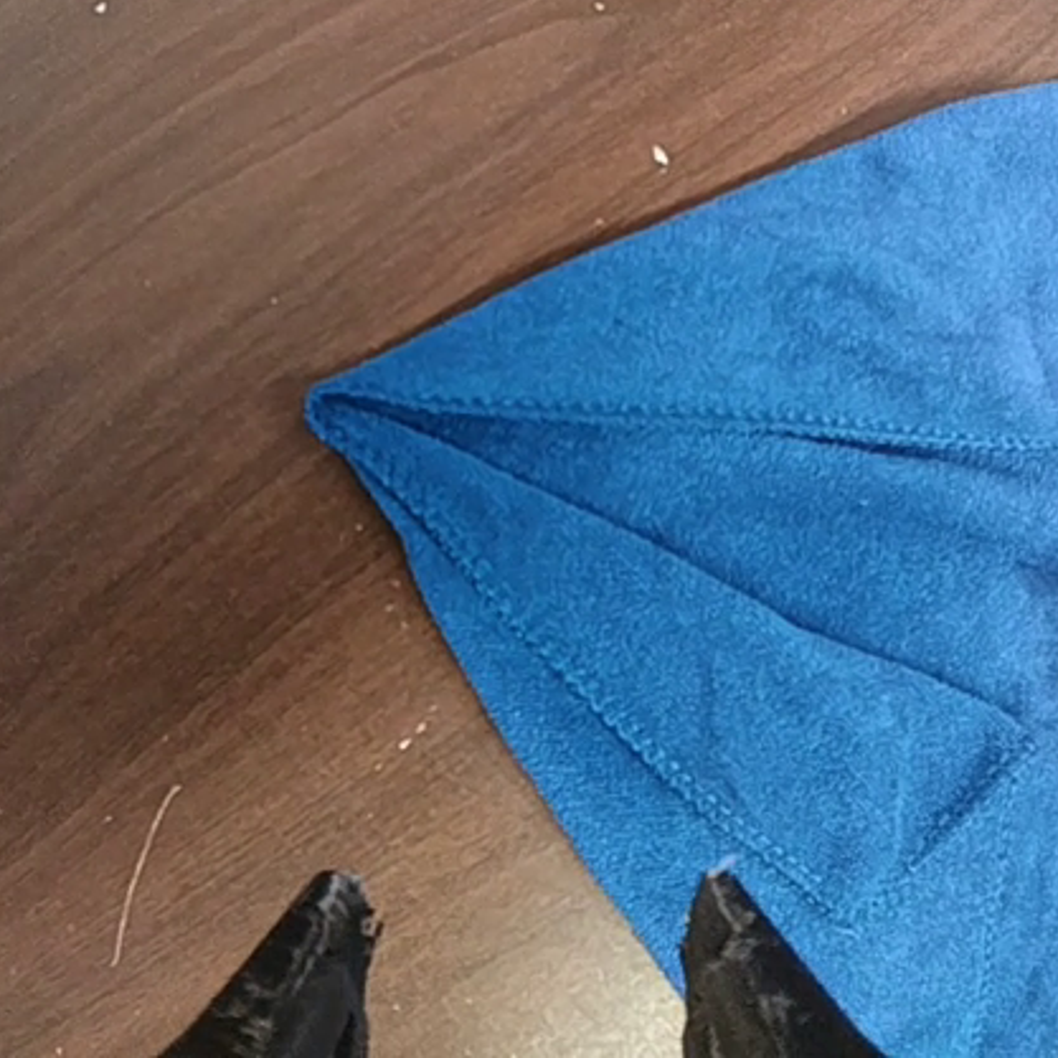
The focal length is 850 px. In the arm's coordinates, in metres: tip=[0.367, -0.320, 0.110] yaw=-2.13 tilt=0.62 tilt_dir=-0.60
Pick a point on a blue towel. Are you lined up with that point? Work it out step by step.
Blue towel: at (823, 513)
Spot straight below the gripper: (508, 787)
Gap right in the picture ≈ 0.075 m
Gap up in the picture ≈ 0.063 m
Picture right, in the arm's axes = (cos(yaw), sin(yaw)) = (cos(-2.13), sin(-2.13)) = (-0.531, -0.848)
Picture up, in the arm's axes = (-sin(yaw), cos(yaw)) = (0.848, -0.531)
Move = gap right × picture right + gap up × picture up = 0.075 × (-0.531, -0.848) + 0.063 × (0.848, -0.531) = (0.014, -0.097) m
Goal = tip + move = (0.367, -0.320) + (0.014, -0.097) = (0.381, -0.417) m
Distance to move = √(0.014² + (-0.097)²) = 0.098 m
Lined up (within 0.02 m)? 0.098 ≥ 0.02, so no
